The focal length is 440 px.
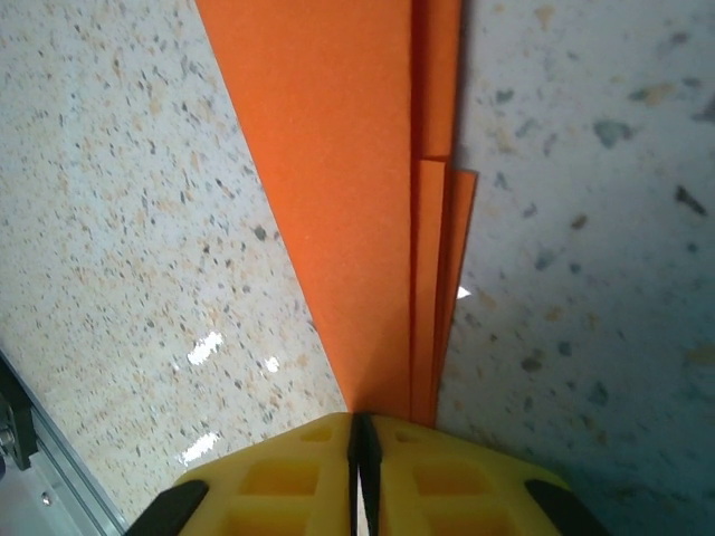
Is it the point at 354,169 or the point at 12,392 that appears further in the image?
the point at 12,392

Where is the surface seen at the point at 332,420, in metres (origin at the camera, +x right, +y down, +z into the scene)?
(-0.005, 0.028, 0.084)

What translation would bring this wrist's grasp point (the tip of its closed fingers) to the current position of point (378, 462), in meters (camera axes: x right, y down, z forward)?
(0.002, -0.005, -0.024)

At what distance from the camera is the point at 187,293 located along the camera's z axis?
12.6 centimetres

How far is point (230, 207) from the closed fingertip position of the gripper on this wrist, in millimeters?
60

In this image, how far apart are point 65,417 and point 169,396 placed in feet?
0.450

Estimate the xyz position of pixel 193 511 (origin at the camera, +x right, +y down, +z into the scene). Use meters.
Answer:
(-0.021, 0.031, 0.056)

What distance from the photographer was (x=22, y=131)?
0.570ft

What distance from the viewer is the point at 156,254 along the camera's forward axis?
13.1cm

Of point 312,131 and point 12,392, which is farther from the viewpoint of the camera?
point 12,392

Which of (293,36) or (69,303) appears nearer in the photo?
(293,36)

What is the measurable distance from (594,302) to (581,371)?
11 millimetres

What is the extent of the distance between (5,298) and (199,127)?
0.236 m

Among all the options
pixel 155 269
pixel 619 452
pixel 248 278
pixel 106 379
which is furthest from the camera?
pixel 106 379

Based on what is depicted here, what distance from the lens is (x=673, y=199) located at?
0.052m

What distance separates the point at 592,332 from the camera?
61mm

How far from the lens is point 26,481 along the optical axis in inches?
12.96

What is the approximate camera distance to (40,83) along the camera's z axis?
0.500ft

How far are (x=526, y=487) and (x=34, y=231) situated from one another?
22.2cm

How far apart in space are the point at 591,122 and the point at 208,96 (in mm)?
80

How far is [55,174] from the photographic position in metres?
0.165

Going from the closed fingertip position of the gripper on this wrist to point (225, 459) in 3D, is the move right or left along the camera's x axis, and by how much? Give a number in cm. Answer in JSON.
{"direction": "left", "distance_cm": 2.3}

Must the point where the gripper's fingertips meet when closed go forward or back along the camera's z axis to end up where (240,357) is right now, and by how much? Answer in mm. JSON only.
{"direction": "forward", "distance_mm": 24}

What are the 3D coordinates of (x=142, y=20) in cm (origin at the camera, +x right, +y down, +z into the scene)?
(-5.4, -6.2, 10.7)

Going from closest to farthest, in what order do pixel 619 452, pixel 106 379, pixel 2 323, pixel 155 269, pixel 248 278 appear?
pixel 619 452
pixel 248 278
pixel 155 269
pixel 106 379
pixel 2 323

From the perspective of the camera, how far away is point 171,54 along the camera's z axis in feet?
0.339

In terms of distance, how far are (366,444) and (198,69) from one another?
0.089 m
